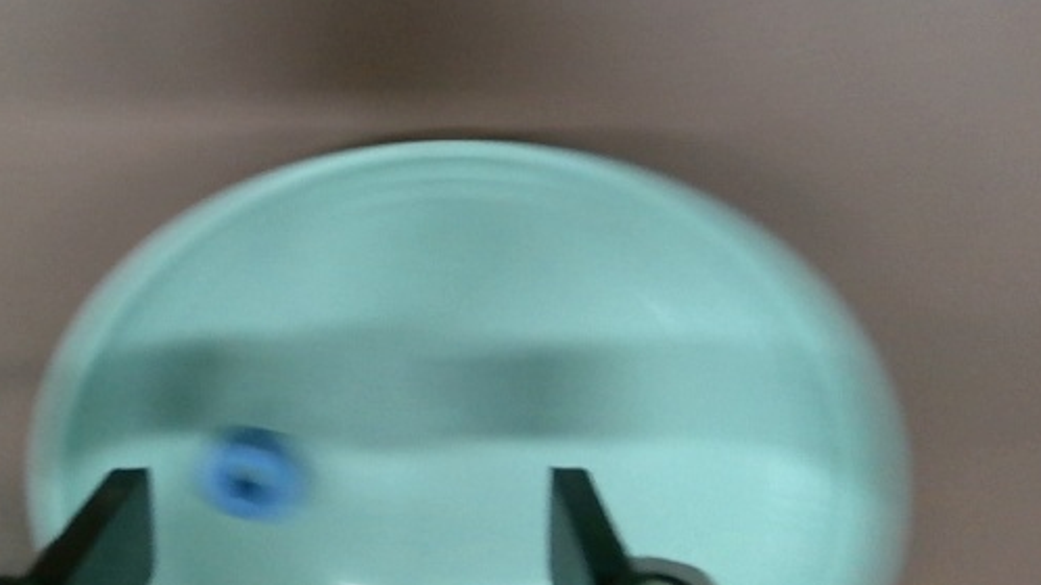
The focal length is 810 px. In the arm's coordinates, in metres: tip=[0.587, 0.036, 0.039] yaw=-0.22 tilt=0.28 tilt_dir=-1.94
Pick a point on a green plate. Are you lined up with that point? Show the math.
Green plate: pixel (368, 339)
Going straight down, the gripper lands at: (368, 370)
Gap right in the image ≈ 0.001 m
Gap up in the image ≈ 0.008 m
Image right, in the arm's axes = (cos(yaw), sin(yaw)) = (cos(-0.22), sin(-0.22)) = (0.976, -0.218)
Image up, in the arm's axes = (-sin(yaw), cos(yaw)) = (0.218, 0.976)
Move = gap right · image right + gap up · image up = 0.001 · (0.976, -0.218) + 0.008 · (0.218, 0.976) = (0.003, 0.008) m
Target = tip + move = (0.587, 0.036) + (0.003, 0.008) = (0.590, 0.044) m
Distance to move = √(0.003² + 0.008²) = 0.009 m
Lined up (within 0.02 m)? 0.009 < 0.02, so yes
